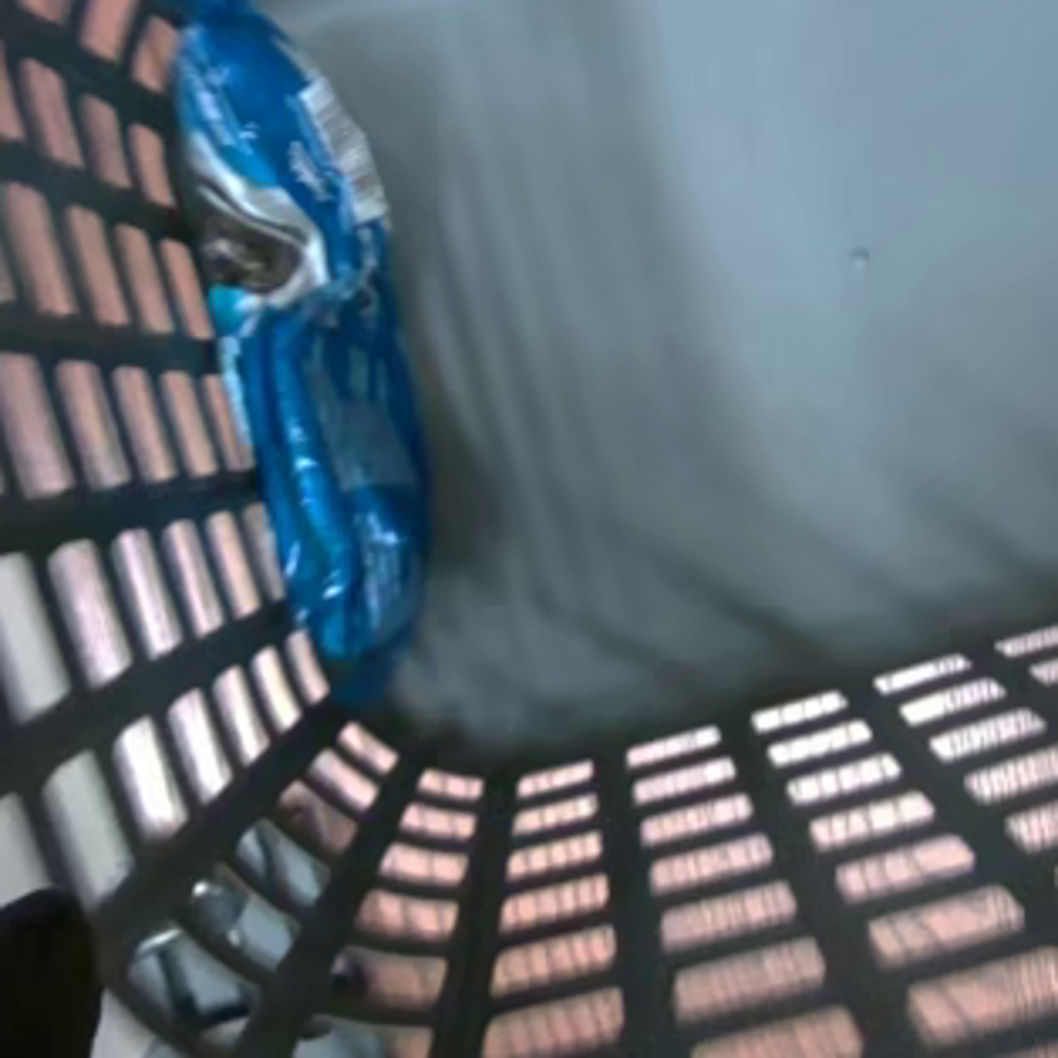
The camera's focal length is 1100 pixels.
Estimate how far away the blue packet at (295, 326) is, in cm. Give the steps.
Real size ≈ 4.8 cm
Opposite edges: (215, 343), (397, 305)
Size in the image = √((397 − 215)² + (343 − 305)²) = 186 px
Distance = focal length × real size / size in the image = 1100 × 4.8 / 186 = 28.4 cm
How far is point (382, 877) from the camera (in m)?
0.255
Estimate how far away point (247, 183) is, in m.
0.262
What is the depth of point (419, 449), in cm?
30.0
